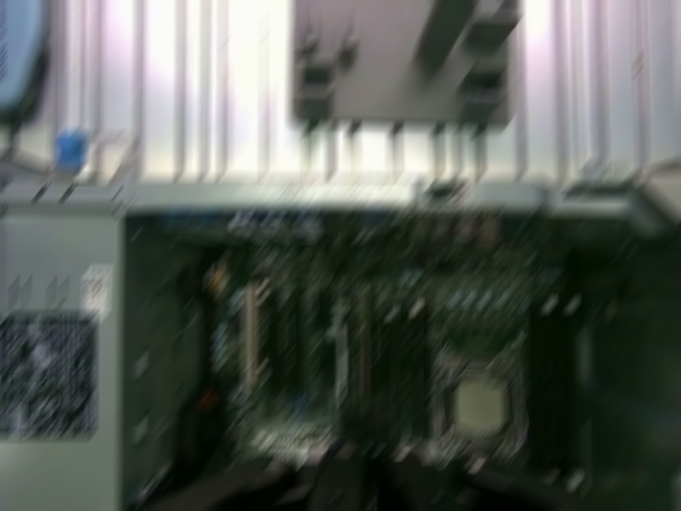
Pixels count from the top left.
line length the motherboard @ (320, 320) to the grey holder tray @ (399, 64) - 24.8 centimetres
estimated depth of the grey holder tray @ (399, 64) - 39.2 centimetres
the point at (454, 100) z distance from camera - 39.2 centimetres
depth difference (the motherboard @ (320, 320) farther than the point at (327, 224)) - 10.2 centimetres
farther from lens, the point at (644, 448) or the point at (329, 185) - the point at (644, 448)
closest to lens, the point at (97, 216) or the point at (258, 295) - the point at (97, 216)
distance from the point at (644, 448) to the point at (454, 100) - 31.7 centimetres
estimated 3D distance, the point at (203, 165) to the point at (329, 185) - 21.5 centimetres
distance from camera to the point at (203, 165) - 39.3 centimetres
